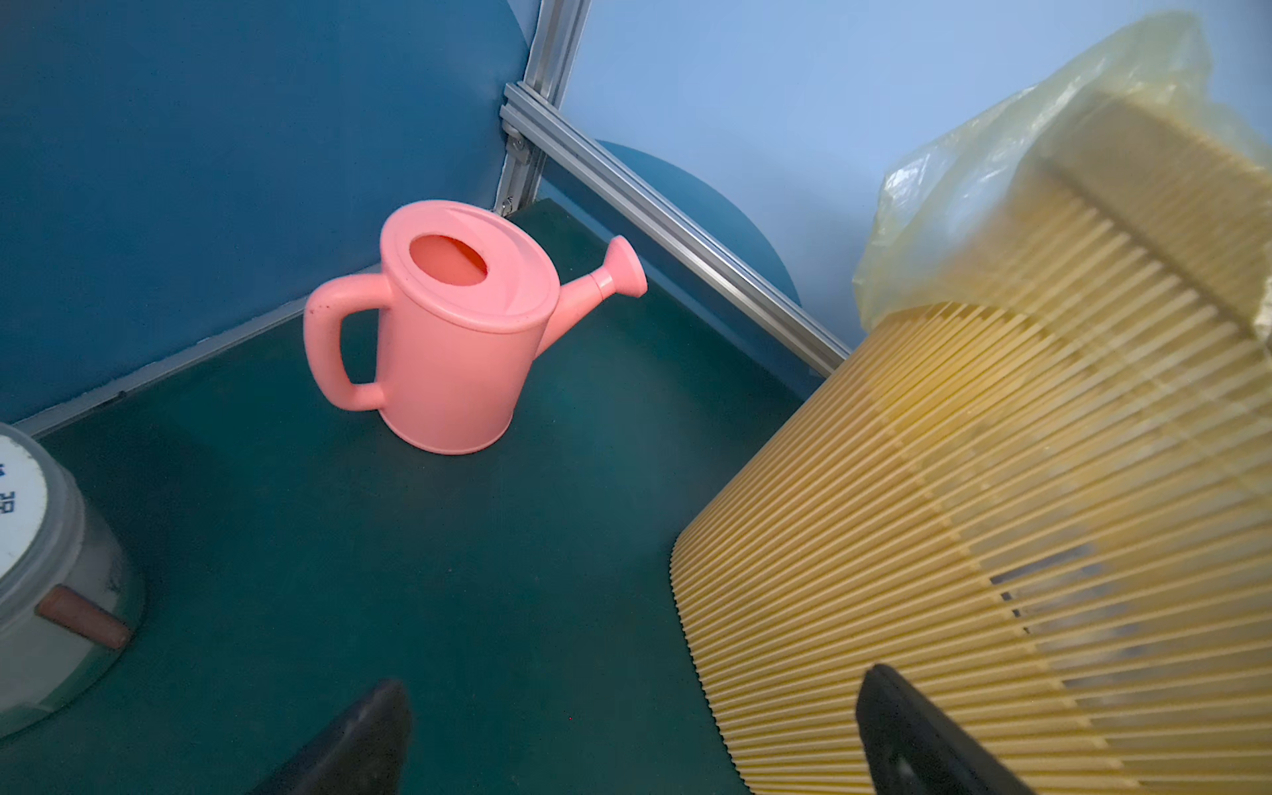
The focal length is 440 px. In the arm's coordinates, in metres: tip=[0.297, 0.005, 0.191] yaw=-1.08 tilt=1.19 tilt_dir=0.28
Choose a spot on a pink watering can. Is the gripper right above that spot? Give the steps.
Pink watering can: at (454, 345)
Where the gripper would land: (454, 768)
Offset right in the image ≈ -0.054 m
Offset up in the image ≈ 0.165 m
Image right, in the arm's axes = (cos(yaw), sin(yaw)) = (cos(-1.08), sin(-1.08)) = (0.471, -0.882)
Image up, in the arm's axes = (-sin(yaw), cos(yaw)) = (0.882, 0.471)
Move = offset right × image right + offset up × image up = -0.054 × (0.471, -0.882) + 0.165 × (0.882, 0.471) = (0.120, 0.125) m
New position = tip + move = (0.297, 0.005) + (0.120, 0.125) = (0.417, 0.130) m
Length of the move = √(0.120² + 0.125²) = 0.173 m
Lined up (within 0.02 m)? 0.173 ≥ 0.02, so no
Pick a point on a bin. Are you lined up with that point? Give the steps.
Bin: at (1032, 515)
Where the gripper would land: (454, 768)
Offset right in the image ≈ 0.127 m
Offset up in the image ≈ 0.050 m
Image right, in the arm's axes = (cos(yaw), sin(yaw)) = (cos(-1.08), sin(-1.08)) = (0.471, -0.882)
Image up, in the arm's axes = (-sin(yaw), cos(yaw)) = (0.882, 0.471)
Move = offset right × image right + offset up × image up = 0.127 × (0.471, -0.882) + 0.050 × (0.882, 0.471) = (0.104, -0.088) m
New position = tip + move = (0.297, 0.005) + (0.104, -0.088) = (0.401, -0.083) m
Length of the move = √(0.104² + (-0.088)²) = 0.136 m
Lined up (within 0.02 m)? 0.136 ≥ 0.02, so no
